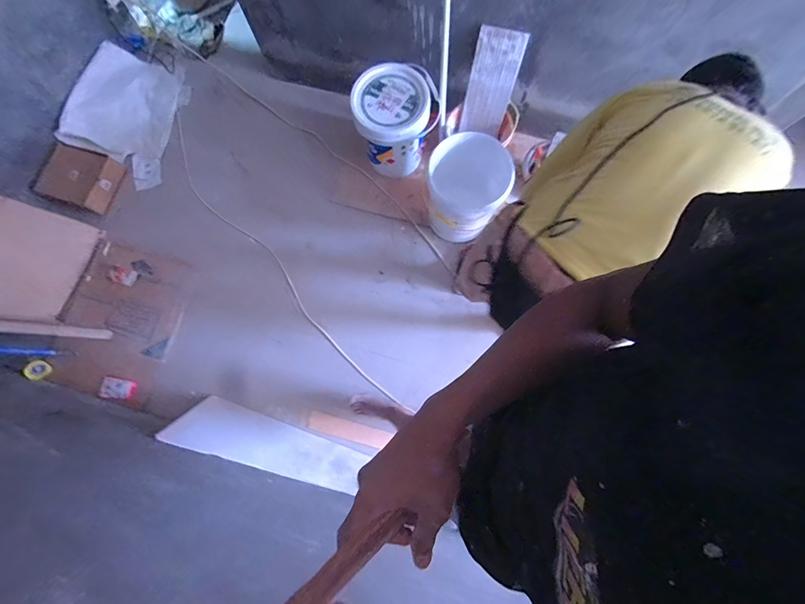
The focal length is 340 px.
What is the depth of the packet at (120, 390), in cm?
137.9
